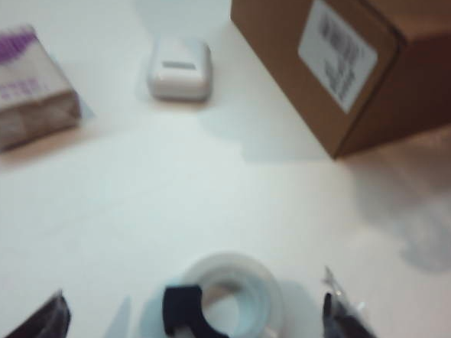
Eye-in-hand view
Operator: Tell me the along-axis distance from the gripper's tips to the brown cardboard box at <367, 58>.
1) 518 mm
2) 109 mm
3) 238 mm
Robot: 2
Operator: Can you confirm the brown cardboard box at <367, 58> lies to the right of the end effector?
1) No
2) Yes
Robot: 2
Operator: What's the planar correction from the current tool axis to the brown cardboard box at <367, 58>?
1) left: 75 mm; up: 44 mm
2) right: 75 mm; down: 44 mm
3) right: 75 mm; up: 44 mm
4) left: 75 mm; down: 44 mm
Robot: 3
